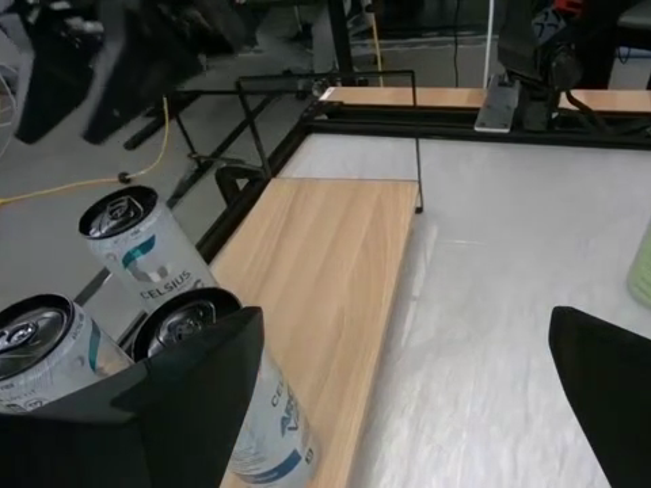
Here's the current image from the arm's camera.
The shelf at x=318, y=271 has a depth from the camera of 0.447 metres.
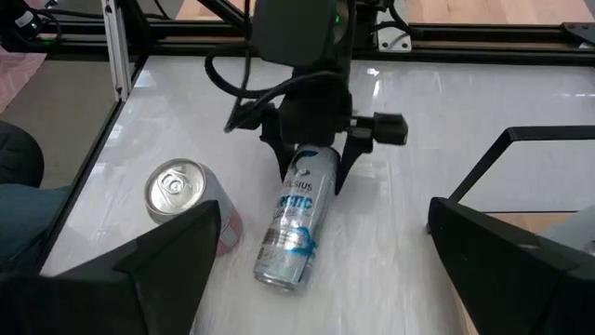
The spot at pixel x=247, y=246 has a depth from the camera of 0.354 metres.
